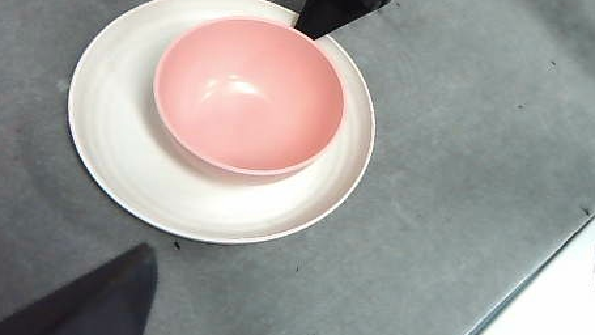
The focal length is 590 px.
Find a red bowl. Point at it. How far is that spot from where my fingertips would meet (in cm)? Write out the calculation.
Where the fingertips would meet: at (383, 257), depth ≈ 12.3 cm
Red bowl: at (249, 94), depth ≈ 43.7 cm
Forward = object depth − fingertip depth = 43.7 − 12.3 = 31.4 cm
Right of the fingertips ≈ -9.6 cm
Down from the fingertips ≈ -4.4 cm
Distance = √(forward² + right² + down²) = √(31.4² + (-9.6)² + (-4.4)²) = 33.1 cm
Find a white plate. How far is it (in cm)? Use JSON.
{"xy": [114, 153], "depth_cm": 37.6}
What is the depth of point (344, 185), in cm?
41.4
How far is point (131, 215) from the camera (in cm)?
36.9
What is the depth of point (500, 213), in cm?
46.1
